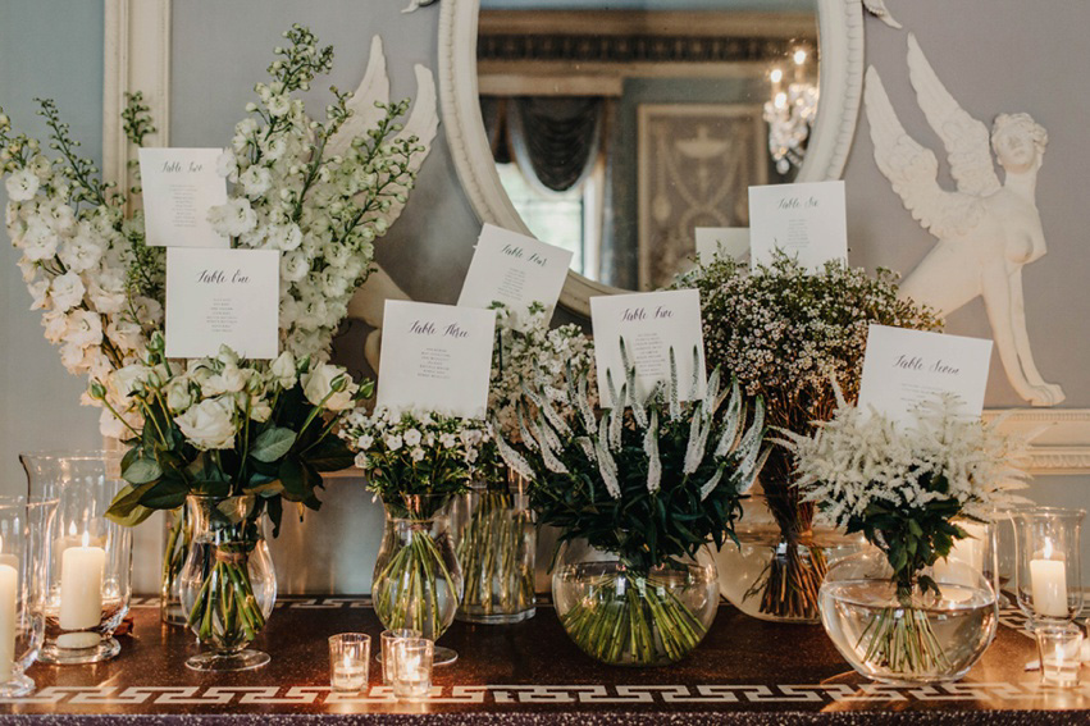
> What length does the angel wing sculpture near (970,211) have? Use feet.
2 feet, roughly.
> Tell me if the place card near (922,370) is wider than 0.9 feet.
no
